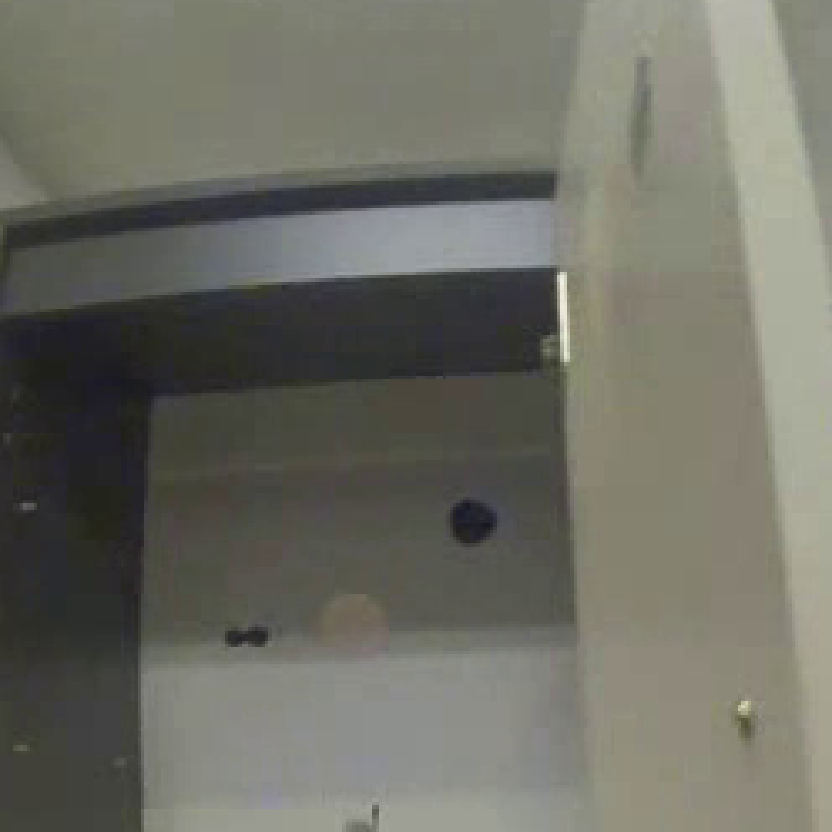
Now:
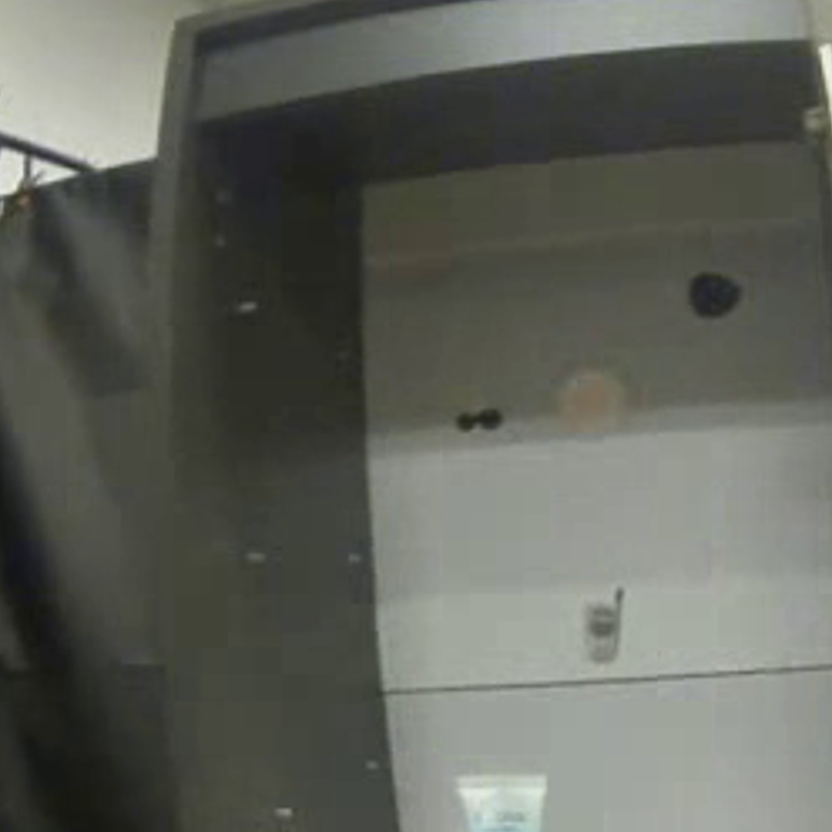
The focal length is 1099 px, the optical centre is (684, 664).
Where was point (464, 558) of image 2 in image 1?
[229, 769]
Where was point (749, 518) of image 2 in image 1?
[497, 739]
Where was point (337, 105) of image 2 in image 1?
[134, 313]
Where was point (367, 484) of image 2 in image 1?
[139, 693]
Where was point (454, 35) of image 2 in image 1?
[254, 249]
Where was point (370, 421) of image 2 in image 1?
[145, 632]
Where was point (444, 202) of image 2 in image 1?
[227, 420]
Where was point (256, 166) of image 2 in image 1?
[53, 369]
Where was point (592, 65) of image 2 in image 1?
[365, 290]
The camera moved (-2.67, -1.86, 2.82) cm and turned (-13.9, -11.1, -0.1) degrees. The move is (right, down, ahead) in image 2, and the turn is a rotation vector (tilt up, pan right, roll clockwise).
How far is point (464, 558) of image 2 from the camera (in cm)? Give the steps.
Same point in image 1: (229, 769)
Lens distortion: too large to triangulate
Depth by eye: about 77.4 cm
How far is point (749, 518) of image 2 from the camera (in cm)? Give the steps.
Same point in image 1: (497, 739)
Lens distortion: too large to triangulate
Depth by eye: about 76.5 cm
